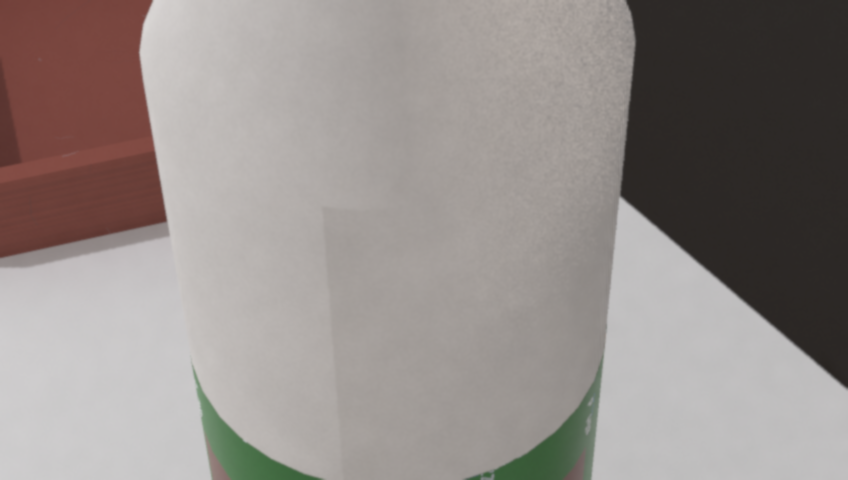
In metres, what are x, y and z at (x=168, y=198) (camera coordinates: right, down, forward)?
(-0.046, -0.008, 0.314)

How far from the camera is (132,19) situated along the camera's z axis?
67.1 cm

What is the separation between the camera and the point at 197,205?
0.299 m

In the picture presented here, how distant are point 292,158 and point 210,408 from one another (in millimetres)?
90

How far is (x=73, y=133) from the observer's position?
2.056 feet

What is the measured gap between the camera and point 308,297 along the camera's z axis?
0.297 metres

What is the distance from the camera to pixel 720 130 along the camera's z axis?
0.975 metres

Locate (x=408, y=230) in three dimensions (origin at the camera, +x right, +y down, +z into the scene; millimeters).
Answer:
(-3, -2, 282)

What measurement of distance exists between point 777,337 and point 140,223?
219mm

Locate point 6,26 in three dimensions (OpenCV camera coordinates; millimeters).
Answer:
(-162, -83, 669)

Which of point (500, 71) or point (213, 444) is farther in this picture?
point (213, 444)

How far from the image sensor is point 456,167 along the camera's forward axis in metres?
0.277

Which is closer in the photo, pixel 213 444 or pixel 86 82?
pixel 213 444

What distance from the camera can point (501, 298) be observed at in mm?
301

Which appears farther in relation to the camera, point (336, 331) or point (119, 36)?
point (119, 36)

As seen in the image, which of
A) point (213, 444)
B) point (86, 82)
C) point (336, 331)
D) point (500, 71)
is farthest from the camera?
point (86, 82)

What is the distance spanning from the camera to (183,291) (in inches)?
13.13

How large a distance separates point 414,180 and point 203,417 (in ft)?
0.358

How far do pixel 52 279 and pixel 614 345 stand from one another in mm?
189

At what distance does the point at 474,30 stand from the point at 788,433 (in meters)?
0.298

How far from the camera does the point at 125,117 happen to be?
0.632m

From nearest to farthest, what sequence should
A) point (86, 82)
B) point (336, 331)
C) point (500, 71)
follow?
point (500, 71) → point (336, 331) → point (86, 82)

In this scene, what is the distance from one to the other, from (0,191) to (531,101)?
1.076 feet
